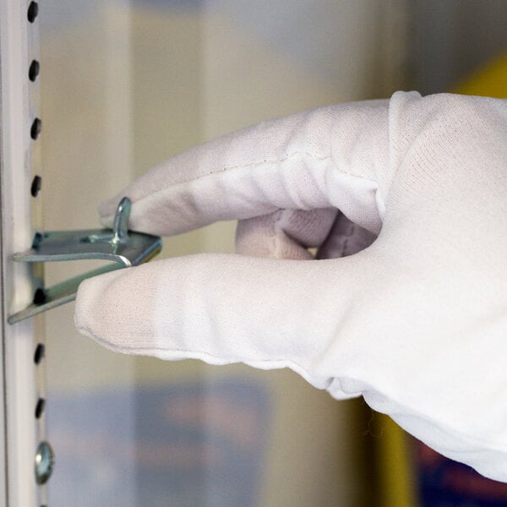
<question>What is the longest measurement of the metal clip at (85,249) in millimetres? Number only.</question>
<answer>40</answer>
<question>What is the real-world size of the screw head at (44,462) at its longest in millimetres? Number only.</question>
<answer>10</answer>
